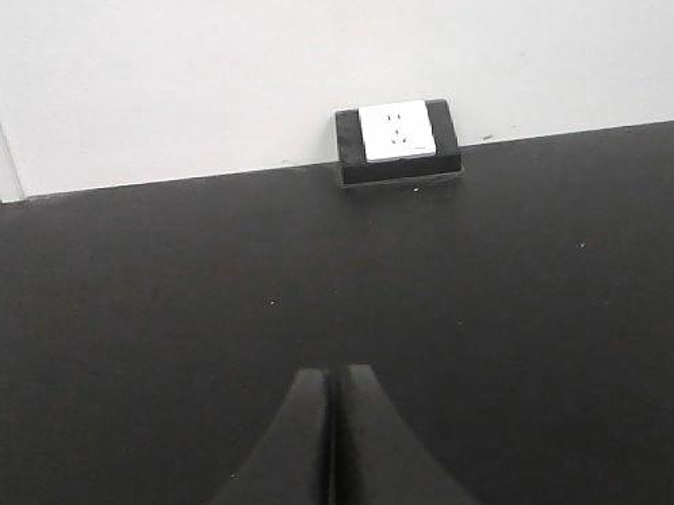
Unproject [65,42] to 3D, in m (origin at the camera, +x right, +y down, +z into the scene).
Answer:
(-0.325, -0.252, 0.799)

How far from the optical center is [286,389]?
48.1cm

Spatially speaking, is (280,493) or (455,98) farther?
(455,98)

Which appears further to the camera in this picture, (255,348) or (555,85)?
(555,85)

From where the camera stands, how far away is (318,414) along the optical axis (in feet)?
0.316

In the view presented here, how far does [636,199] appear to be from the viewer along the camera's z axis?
0.695 m

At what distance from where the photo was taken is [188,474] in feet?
1.367

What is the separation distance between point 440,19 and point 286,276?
402 mm

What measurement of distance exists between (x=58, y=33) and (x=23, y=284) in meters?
0.322

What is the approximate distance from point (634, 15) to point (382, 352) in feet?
1.951

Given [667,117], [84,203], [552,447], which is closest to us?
[552,447]

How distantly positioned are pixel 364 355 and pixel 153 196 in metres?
0.442

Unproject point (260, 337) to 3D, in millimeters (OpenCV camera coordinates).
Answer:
(-62, 69, 541)

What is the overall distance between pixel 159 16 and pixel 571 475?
67.3 cm

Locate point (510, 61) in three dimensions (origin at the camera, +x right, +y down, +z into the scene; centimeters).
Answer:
(22.0, -24.2, 84.8)

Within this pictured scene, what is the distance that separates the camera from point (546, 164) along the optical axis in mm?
803

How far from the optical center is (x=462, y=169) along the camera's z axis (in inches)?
32.14

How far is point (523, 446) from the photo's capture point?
0.409 metres

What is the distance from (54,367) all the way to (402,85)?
53.9 centimetres

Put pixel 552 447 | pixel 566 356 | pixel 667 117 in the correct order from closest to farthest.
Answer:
pixel 552 447 < pixel 566 356 < pixel 667 117

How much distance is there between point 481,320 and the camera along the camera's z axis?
0.531m

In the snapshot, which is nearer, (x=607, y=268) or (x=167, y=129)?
(x=607, y=268)

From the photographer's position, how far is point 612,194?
71.5 centimetres
